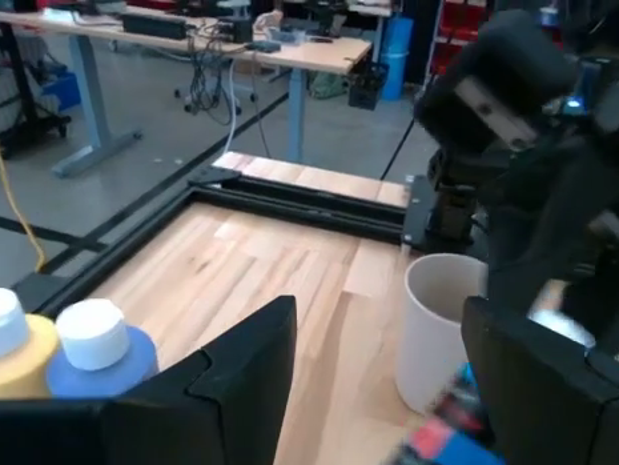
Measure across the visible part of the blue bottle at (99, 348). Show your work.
Real span ≈ 4.4 cm
Edges: (60, 348), (155, 348)
Span in pixels = 155 − 60 = 95 px
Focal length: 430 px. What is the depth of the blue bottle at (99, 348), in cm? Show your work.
Depth = focal length × real span / span in pixels = 430 × 4.4 / 95 = 19.9 cm
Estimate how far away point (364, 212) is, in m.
0.62
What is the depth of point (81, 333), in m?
0.19
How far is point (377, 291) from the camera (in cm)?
49.8
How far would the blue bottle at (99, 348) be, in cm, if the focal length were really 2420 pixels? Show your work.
Depth = focal length × real span / span in pixels = 2420 × 4.4 / 95 = 112.1 cm
